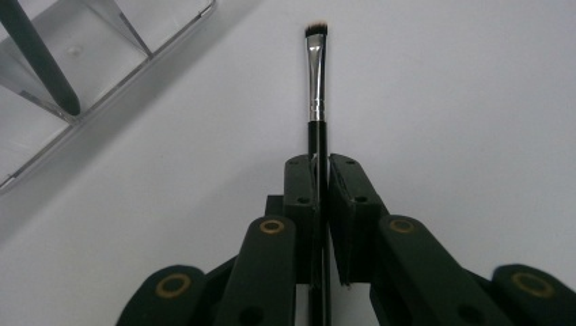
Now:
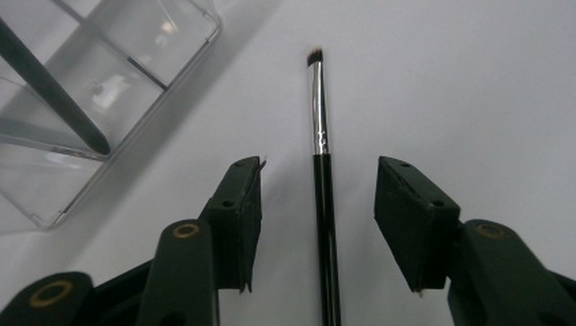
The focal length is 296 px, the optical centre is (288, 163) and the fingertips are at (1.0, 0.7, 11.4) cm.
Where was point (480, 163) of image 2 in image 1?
[479, 149]
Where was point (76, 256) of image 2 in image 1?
[20, 226]
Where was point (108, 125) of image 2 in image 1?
[82, 87]
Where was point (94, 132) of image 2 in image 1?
[67, 91]
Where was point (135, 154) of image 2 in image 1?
[107, 119]
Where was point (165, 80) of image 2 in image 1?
[151, 46]
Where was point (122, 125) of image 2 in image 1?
[98, 88]
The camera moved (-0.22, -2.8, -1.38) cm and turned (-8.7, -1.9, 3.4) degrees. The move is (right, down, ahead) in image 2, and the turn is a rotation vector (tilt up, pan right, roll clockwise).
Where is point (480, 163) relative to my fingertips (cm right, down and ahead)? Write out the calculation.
Same point in image 1: (479, 149)
Lens distortion: small
Without the rotation = (479, 149) rotated by (8.7, 1.9, -3.4) degrees = (495, 90)
Shift in y = 90 − 163 = -73 px
Pixels from centre = 90 − 163 = -73 px
Depth = (focal length × move down − pixels from centre × move ahead) / shift = (296 × (-2.8) − (-73) × (-1.38)) / (-73) = (-828.8 − 100.74) / (-73) = -929.54 / (-73) = 12.7 cm
Right of the camera = (x − centre x) × depth / focal length = (480 − 288) × 12.7 / 296 = 8.2 cm
Down from the camera = (y − centre y) × depth / focal length = (163 − 163) × 12.7 / 296 = 0.0 cm
Offset = (right, down, depth) − fingertips = (8.2, 0.0, 12.7) − (1.0, 0.7, 11.4) = (7.2, -0.7, 1.3) cm
Between the fingers? no
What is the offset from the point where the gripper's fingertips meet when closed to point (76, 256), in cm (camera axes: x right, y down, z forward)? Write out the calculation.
Same point in image 1: (20, 226)
Lens distortion: small
Without the rotation = (20, 226) rotated by (8.7, 1.9, -3.4) degrees = (46, 194)
Shift in y = 194 − 256 = -62 px
Pixels from centre = 194 − 163 = 31 px
Depth = (focal length × move down − pixels from centre × move ahead) / shift = (296 × (-2.8) − 31 × (-1.38)) / (-62) = (-828.8 − (-42.78)) / (-62) = -786.02 / (-62) = 12.7 cm
Right of the camera = (x − centre x) × depth / focal length = (76 − 288) × 12.7 / 296 = -9.1 cm
Down from the camera = (y − centre y) × depth / focal length = (256 − 163) × 12.7 / 296 = 4.0 cm
Offset = (right, down, depth) − fingertips = (-9.1, 4.0, 12.7) − (1.0, 0.7, 11.4) = (-10.1, 3.3, 1.3) cm
Between the fingers? no
